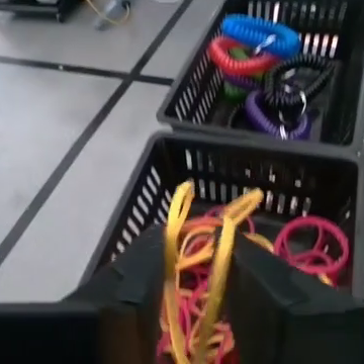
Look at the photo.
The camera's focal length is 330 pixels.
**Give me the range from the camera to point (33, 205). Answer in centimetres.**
~148.1 cm

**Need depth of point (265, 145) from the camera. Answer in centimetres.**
~17.5 cm

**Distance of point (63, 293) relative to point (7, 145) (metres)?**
~1.005 m

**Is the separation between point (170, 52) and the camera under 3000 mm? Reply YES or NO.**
YES

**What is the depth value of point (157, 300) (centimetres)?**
~7.9 cm

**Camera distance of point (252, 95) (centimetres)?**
~24.2 cm

